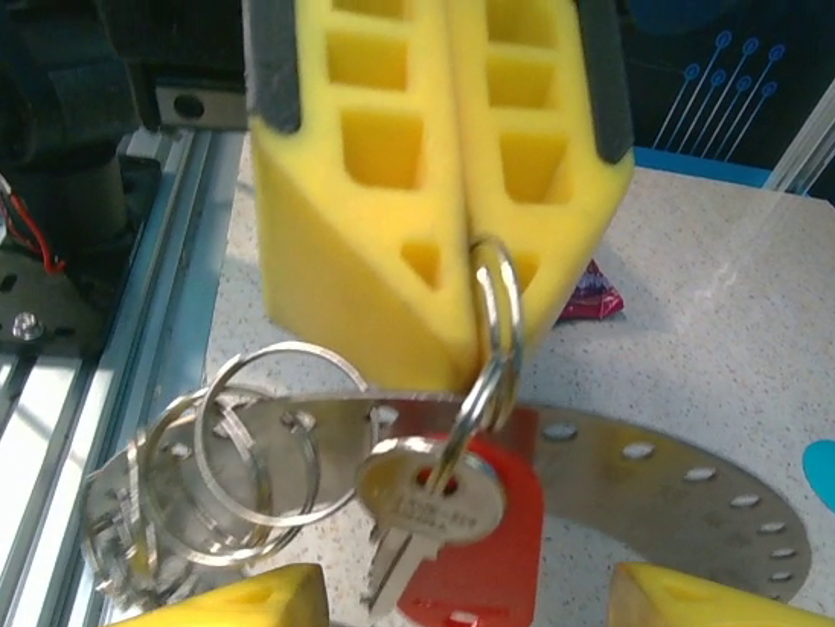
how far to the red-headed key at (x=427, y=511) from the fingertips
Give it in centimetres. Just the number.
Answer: 2.2
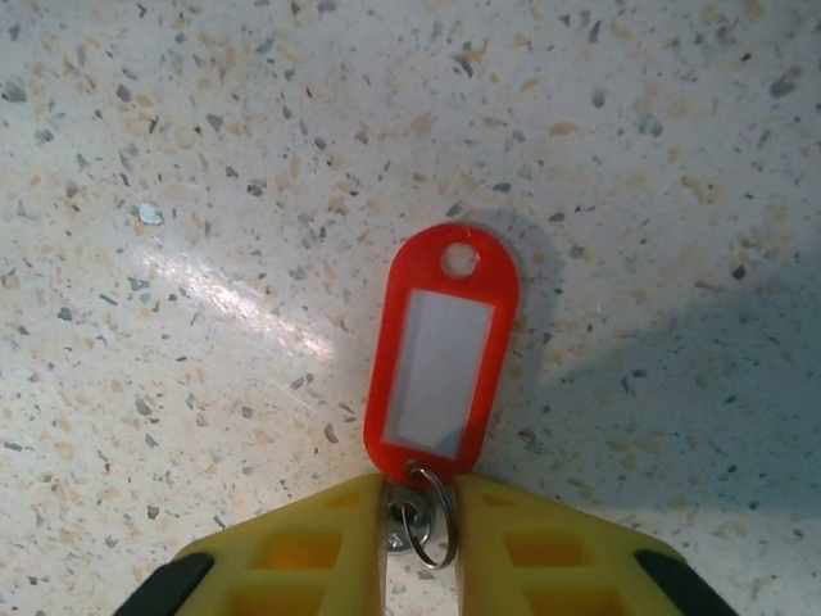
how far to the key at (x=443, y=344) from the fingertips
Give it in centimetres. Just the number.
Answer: 3.0
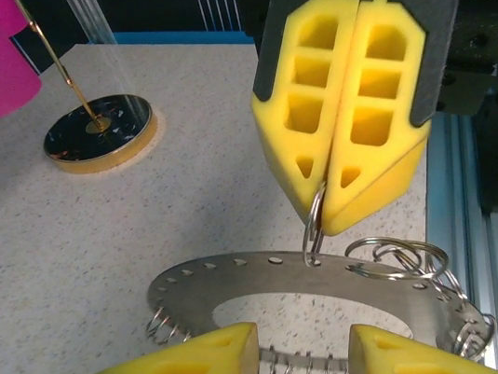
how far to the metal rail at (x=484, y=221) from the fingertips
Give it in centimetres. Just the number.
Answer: 33.8
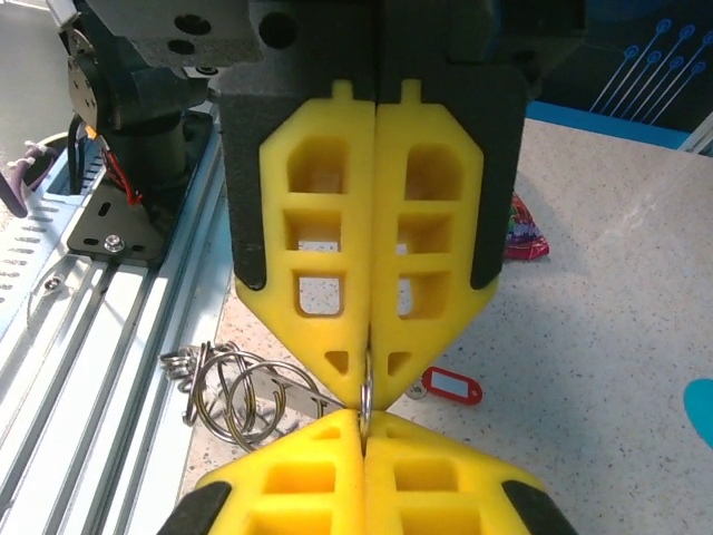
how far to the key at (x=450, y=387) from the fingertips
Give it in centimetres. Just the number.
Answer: 25.3
